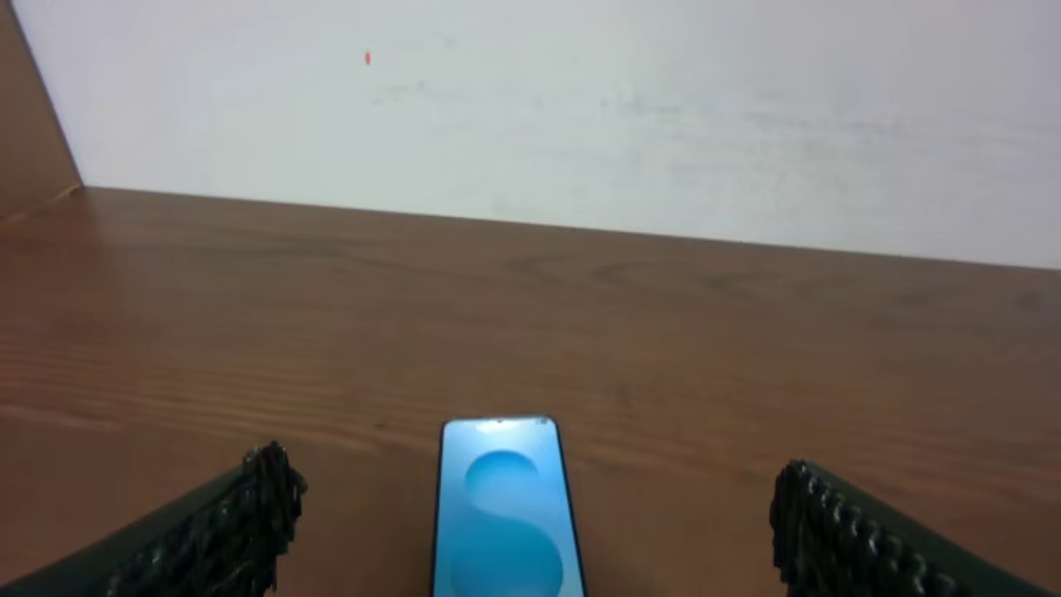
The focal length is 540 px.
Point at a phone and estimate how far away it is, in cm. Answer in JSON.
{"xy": [506, 538], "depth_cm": 28.0}
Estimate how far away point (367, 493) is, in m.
0.307
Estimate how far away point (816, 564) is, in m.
0.084
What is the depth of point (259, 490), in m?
0.087
